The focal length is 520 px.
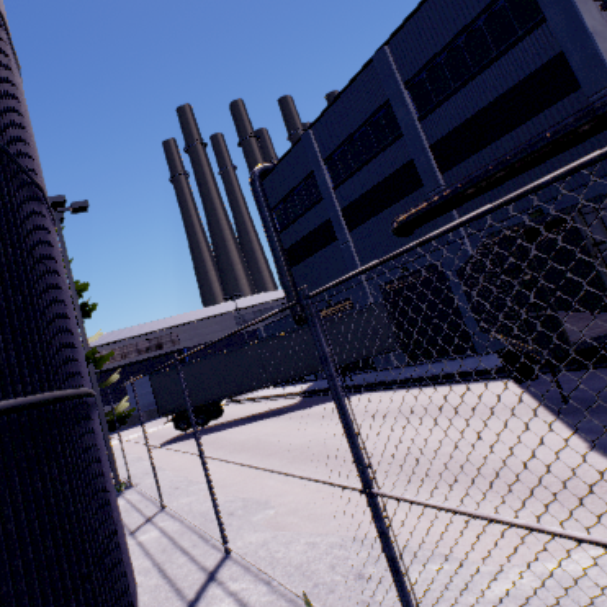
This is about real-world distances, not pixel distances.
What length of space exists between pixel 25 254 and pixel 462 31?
21328mm

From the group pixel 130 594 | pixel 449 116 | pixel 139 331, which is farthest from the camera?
pixel 139 331

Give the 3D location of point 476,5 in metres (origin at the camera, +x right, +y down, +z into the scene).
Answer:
(6.71, -11.78, 20.65)

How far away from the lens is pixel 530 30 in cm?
1927

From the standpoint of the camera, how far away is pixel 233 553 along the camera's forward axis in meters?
8.58

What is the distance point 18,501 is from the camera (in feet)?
14.6

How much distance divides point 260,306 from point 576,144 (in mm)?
46599

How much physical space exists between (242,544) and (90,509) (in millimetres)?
3632

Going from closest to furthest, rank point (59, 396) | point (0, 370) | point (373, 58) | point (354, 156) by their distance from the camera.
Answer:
point (0, 370), point (59, 396), point (373, 58), point (354, 156)

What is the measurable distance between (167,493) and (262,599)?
8563 millimetres

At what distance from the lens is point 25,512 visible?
14.8 feet

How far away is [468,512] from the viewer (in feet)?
11.4

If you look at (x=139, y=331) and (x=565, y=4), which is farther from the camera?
(x=139, y=331)

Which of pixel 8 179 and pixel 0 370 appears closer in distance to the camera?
pixel 0 370

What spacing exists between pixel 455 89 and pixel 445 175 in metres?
3.76

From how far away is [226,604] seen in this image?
682 cm

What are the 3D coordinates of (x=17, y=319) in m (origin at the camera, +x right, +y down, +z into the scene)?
(-3.02, 0.17, 5.17)

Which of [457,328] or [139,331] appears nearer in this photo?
[457,328]

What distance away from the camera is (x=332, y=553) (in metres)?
7.57

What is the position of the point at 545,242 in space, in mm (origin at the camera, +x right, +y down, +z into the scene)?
(6674, -1834, 15931)

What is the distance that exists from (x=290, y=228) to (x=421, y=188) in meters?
13.1

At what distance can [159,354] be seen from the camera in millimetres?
53776

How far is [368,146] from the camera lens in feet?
92.5
